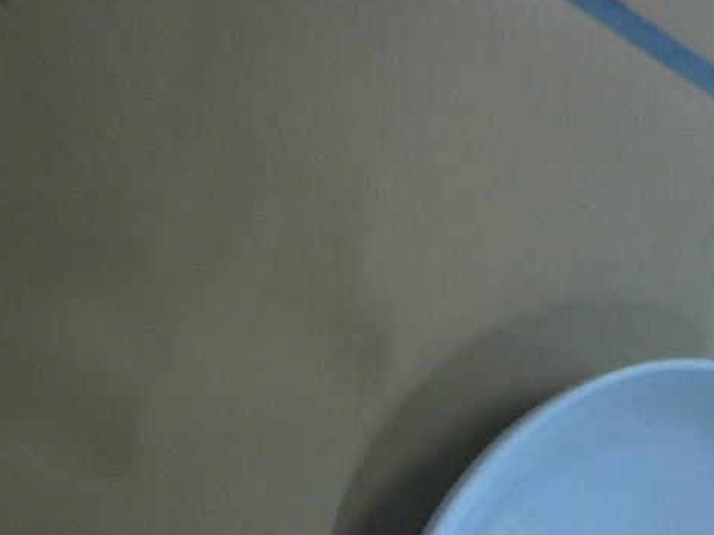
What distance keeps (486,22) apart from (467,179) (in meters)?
0.06

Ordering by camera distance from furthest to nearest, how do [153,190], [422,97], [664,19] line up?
[664,19], [422,97], [153,190]

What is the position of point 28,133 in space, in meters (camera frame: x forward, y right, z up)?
(0.210, -0.094, 0.038)

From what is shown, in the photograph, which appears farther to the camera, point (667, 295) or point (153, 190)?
point (667, 295)

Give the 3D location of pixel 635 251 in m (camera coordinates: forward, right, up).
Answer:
(0.268, 0.107, 0.006)

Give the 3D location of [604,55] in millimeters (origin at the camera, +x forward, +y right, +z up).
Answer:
(261, 92, 79)

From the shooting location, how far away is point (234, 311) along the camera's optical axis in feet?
0.74

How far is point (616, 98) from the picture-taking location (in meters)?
0.26

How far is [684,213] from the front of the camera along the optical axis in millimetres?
274

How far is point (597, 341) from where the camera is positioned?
0.26m

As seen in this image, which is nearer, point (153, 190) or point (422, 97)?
point (153, 190)

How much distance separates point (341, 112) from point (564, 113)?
84 mm

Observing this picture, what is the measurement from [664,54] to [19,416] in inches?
10.04

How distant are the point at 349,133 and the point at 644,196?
0.12 metres

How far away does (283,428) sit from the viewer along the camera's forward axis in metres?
0.23

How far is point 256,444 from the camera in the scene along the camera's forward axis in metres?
0.23

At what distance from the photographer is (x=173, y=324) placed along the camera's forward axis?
221mm

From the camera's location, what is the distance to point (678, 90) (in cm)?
27.0

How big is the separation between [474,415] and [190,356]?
10.0 centimetres

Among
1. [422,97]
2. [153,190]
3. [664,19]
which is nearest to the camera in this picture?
[153,190]

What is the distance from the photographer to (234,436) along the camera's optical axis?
22.8 centimetres

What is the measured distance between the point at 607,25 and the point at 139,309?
0.635 feet
